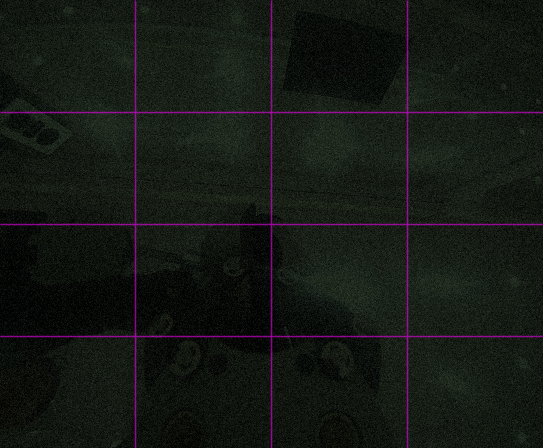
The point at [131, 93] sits 4.2 metres from the camera.
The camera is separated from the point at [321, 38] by 2.8 metres.
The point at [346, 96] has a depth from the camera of 3.5 metres.
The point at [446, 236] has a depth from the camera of 4.6 metres.
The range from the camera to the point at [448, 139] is 4.5 metres.
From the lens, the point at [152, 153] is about 4.8 metres away.
